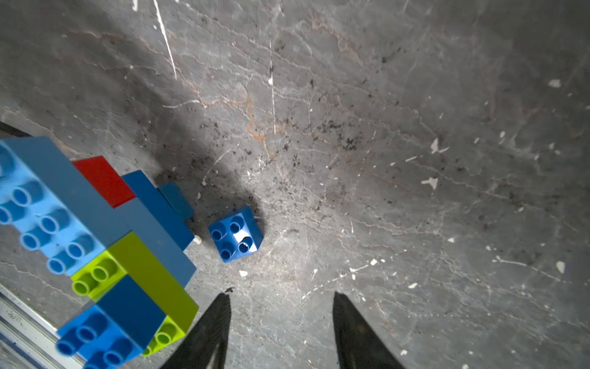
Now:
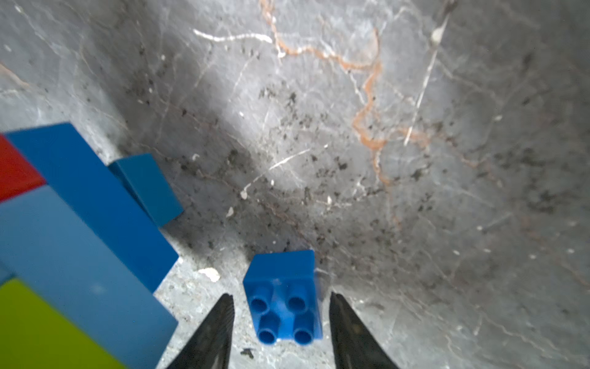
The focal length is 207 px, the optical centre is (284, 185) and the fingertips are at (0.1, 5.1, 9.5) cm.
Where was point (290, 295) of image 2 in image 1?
[231, 224]
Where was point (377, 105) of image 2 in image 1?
[256, 118]
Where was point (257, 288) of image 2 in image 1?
[215, 226]
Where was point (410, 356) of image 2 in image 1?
[324, 260]
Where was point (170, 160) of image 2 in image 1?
[161, 174]
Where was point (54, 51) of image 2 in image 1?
[94, 132]
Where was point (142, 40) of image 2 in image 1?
[138, 116]
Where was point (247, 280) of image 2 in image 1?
[210, 227]
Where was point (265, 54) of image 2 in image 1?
[198, 108]
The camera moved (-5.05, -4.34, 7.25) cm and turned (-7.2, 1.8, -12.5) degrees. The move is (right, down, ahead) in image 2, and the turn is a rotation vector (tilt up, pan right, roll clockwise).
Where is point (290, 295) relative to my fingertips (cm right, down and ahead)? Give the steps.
In image 1: (231, 224)
Lens distortion: small
With the camera's turn undone = (231, 224) rotated by (7.2, -1.8, 12.5) degrees = (220, 185)
Disparity in y = 185 - 295 = -110 px
Pixels from centre = 185 - 185 = 0 px
Depth = (focal length * move down - pixels from centre * move ahead) / disparity = (207 * (-4.34) - 0 * 7.25) / (-110) = (-898.38 - 0) / (-110) = -898.38 / (-110) = 8.2 cm
Right of the camera ≈ 0.2 cm
Down from the camera ≈ 4.0 cm
Offset = (right, down, depth) - fingertips = (0.2, 4.0, 8.2) - (0.1, 5.1, 9.5) = (0.1, -1.1, -1.3) cm
Would closing now pinch that exact spot? maybe
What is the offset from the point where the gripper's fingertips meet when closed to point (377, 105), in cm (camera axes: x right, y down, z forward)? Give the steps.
In image 1: (256, 118)
Lens distortion: small
With the camera's turn undone = (256, 118) rotated by (7.2, -1.8, 12.5) degrees = (267, 82)
Disparity in x = 267 - 377 = -110 px
Pixels from centre = 267 - 284 = -17 px
Depth = (focal length * move right - pixels from centre * move ahead) / disparity = (207 * (-5.05) - (-17) * 7.25) / (-110) = (-1045.35 - (-123.25)) / (-110) = -922.1 / (-110) = 8.4 cm
Right of the camera ≈ 3.8 cm
Down from the camera ≈ -3.0 cm
Offset = (right, down, depth) - fingertips = (3.8, -3.0, 8.4) - (0.1, 5.1, 9.5) = (3.7, -8.1, -1.1) cm
Would closing now pinch that exact spot? no
